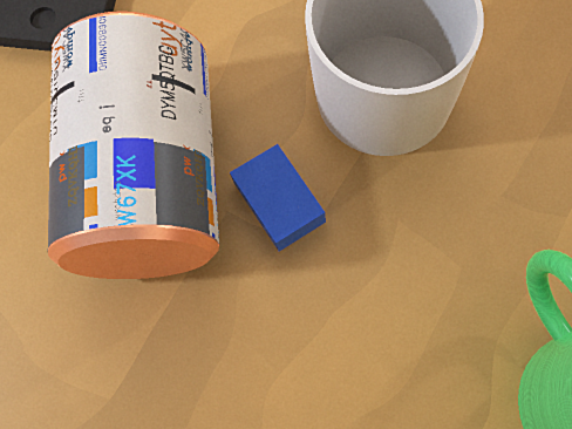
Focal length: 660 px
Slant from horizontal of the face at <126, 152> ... 12°
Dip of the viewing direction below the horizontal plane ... 71°
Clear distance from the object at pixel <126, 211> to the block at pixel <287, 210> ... 1.0 cm
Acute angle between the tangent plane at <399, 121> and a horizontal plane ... 88°
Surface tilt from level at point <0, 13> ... 0°
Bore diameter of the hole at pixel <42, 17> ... 1.4 cm
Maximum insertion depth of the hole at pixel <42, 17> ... 0.3 cm
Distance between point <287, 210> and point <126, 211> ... 8.6 cm
